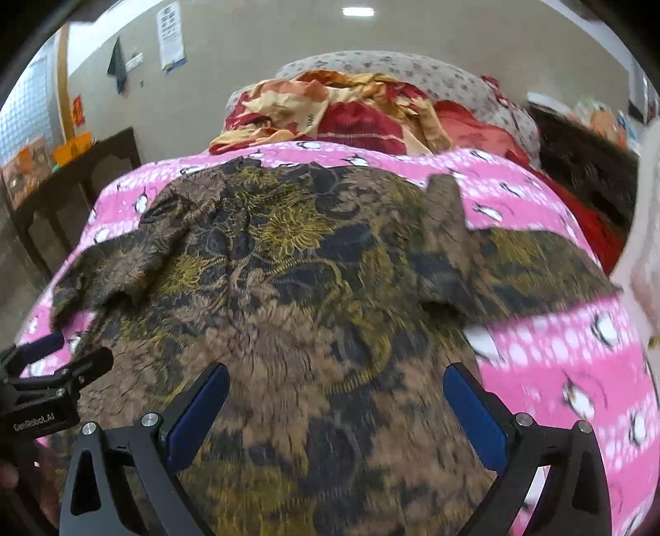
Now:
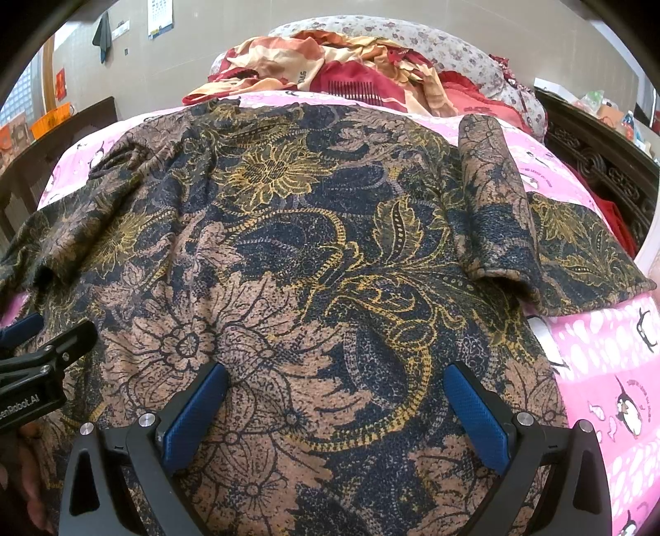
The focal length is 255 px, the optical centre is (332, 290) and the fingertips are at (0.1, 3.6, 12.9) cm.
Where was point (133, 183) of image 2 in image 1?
[183, 230]
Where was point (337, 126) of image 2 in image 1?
[337, 189]
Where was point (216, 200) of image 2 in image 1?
[255, 252]
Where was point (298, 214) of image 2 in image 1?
[311, 263]
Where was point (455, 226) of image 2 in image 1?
[413, 266]
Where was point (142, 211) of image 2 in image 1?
[196, 255]
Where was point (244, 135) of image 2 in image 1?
[270, 199]
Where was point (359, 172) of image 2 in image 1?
[352, 229]
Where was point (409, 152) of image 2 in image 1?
[389, 209]
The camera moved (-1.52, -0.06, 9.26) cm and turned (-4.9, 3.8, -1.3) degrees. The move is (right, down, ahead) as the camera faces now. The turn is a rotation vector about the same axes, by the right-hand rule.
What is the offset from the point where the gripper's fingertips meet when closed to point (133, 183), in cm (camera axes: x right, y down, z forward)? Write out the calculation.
In image 1: (183, 230)
Lens distortion: too large to triangulate
Depth ≈ 18.7 cm
Right of the camera ≈ -20.8 cm
Down from the camera ≈ -11.1 cm
From the fingertips = (right, down, depth) - fingertips = (-20.8, -11.1, 18.7) - (0.1, 3.6, 12.9) = (-20.9, -14.7, 5.8) cm
Is that point where the fingertips would close? no
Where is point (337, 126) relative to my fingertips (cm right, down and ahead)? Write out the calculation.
In image 1: (337, 189)
Lens distortion: too large to triangulate
Depth ≈ 20.4 cm
Right of the camera ≈ 0.5 cm
Down from the camera ≈ -15.4 cm
From the fingertips = (right, down, depth) - fingertips = (0.5, -15.4, 20.4) - (0.1, 3.6, 12.9) = (0.4, -19.0, 7.5) cm
Is that point where the fingertips would close? no
